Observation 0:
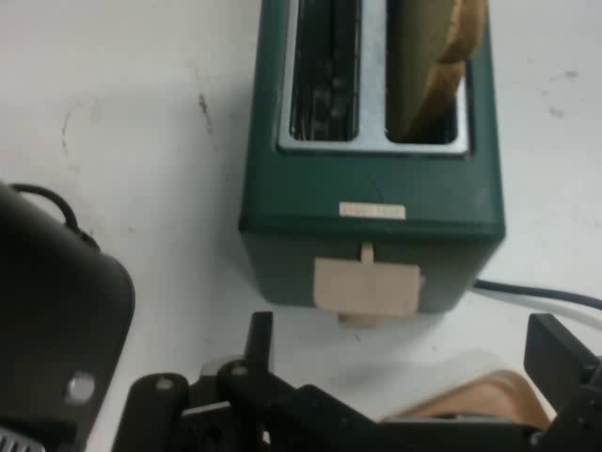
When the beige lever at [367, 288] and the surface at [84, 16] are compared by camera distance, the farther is the surface at [84, 16].
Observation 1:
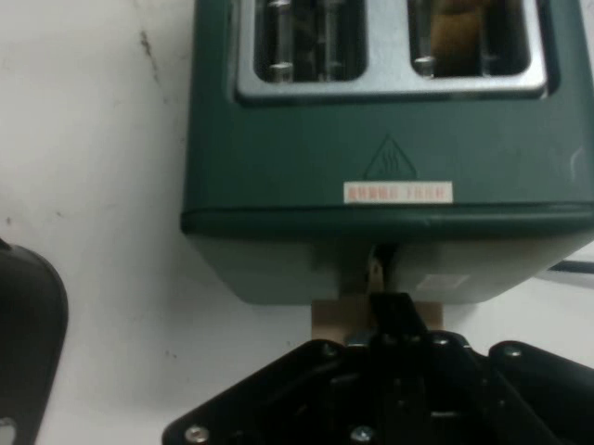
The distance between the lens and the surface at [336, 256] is 0.185 m.
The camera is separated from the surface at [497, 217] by 0.159 m.
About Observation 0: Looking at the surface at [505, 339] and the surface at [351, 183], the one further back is the surface at [505, 339].
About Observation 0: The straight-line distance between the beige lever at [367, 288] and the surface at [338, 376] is 0.136 m.
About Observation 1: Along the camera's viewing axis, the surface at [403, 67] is 0.171 m out.
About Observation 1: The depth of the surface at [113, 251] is 0.324 m.
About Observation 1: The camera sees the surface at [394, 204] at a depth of 0.160 m.
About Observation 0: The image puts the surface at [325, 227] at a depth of 0.269 m.
